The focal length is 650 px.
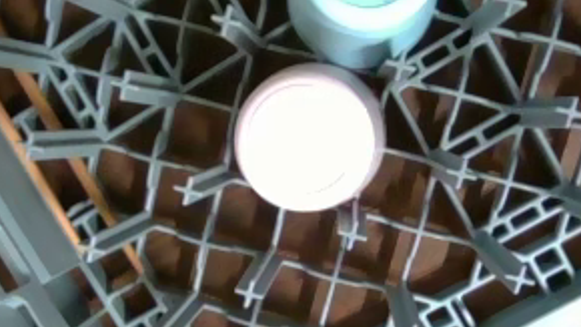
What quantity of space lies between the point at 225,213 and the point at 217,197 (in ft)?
0.046

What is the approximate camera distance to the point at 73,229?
0.375m

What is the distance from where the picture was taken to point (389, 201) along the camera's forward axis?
14.73 inches

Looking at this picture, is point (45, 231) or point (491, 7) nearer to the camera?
point (491, 7)

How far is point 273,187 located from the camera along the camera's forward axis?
27.1cm

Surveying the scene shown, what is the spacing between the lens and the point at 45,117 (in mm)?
366

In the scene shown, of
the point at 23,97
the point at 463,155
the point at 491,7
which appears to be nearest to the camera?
the point at 491,7

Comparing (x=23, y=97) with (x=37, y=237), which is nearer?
(x=37, y=237)

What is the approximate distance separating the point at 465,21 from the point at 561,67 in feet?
0.196

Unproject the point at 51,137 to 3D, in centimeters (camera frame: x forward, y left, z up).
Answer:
(32.2, 11.7, 1.2)

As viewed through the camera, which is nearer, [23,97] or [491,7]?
[491,7]

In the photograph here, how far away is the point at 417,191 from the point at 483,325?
0.281 feet

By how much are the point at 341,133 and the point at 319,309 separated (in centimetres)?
15.2

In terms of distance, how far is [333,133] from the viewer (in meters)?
0.268

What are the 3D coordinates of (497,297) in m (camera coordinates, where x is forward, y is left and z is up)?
(0.368, -0.119, -0.077)

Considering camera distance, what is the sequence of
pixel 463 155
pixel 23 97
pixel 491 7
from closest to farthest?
pixel 491 7 < pixel 463 155 < pixel 23 97

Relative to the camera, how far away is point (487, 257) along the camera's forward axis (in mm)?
348

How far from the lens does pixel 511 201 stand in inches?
14.23

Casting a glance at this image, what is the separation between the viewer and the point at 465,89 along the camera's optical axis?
356 mm

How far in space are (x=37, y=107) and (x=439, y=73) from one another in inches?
8.77

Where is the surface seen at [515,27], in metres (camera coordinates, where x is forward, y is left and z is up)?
(0.353, -0.121, 0.073)

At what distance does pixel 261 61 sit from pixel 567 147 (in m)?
0.174

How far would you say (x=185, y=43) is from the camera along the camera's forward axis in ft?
1.187
